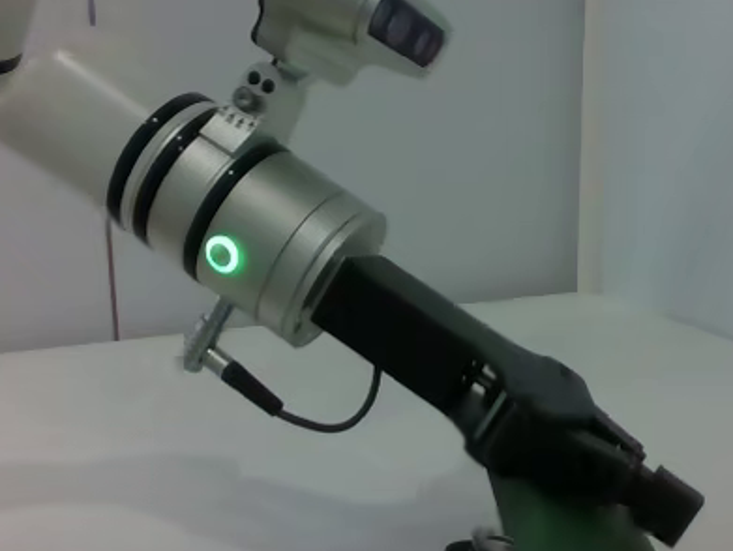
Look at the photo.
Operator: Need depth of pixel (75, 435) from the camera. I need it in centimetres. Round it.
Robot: Looks like 66cm.
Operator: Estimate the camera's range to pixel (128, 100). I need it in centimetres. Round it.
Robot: Roughly 43cm from the viewpoint.
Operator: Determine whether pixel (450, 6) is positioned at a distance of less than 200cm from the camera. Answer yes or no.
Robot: Yes
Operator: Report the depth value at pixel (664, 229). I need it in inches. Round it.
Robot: Depth: 36in.
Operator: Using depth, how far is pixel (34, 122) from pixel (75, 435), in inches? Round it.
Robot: About 11in apart.
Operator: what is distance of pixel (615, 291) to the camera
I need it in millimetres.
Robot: The camera is 980mm from pixel (615, 291).
